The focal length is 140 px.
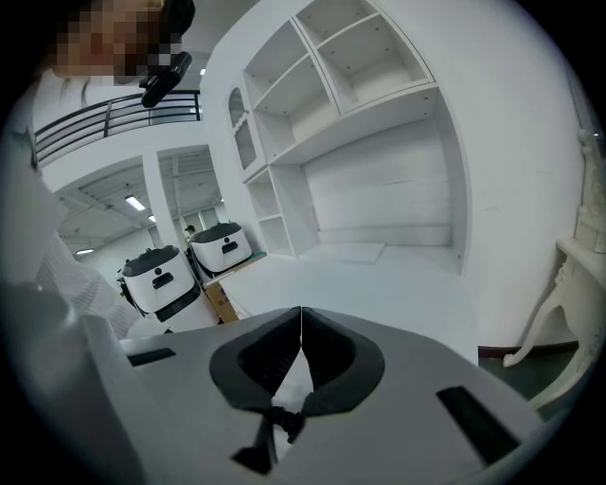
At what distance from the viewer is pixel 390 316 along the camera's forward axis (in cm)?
27.7

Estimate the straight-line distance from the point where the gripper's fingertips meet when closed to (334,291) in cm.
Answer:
35.9

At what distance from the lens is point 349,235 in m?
0.742

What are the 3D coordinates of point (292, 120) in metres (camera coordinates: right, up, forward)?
(-0.065, 0.703, 0.706)

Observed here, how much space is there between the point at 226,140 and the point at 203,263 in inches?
52.79

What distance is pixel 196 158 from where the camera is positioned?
6.614ft

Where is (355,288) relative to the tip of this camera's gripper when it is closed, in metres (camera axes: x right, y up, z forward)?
(0.169, -0.099, 0.309)

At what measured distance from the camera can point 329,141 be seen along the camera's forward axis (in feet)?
1.711

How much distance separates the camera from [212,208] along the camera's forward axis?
15.130ft

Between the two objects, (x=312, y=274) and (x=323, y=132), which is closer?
(x=323, y=132)

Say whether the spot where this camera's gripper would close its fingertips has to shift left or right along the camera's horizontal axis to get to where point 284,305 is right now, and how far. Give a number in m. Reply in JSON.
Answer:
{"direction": "left", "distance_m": 0.052}

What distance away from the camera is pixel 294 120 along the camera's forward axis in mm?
698

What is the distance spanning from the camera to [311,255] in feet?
2.433

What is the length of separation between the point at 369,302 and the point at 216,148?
2251 mm

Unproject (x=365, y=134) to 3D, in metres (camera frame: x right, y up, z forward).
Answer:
(0.262, 0.442, 0.501)

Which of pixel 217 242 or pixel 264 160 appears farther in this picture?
pixel 217 242

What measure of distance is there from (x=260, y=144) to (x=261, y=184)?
0.313m

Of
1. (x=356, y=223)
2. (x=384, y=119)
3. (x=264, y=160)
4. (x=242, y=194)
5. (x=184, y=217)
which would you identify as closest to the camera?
(x=384, y=119)

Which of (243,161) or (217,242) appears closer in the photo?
(243,161)

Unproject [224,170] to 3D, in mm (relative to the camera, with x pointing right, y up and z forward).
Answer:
(-968, 847, 1548)

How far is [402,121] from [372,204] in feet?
1.214

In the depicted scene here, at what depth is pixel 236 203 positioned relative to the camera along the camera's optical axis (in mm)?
1611

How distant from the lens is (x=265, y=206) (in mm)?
923

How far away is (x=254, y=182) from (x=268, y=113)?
1.339ft

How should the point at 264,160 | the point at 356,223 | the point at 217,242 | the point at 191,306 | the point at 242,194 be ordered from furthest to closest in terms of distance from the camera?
the point at 242,194
the point at 217,242
the point at 191,306
the point at 356,223
the point at 264,160

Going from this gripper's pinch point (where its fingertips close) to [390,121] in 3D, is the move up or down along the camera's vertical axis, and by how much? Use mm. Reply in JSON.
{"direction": "up", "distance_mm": 479}

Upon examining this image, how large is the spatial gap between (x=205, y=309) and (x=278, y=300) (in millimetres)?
993
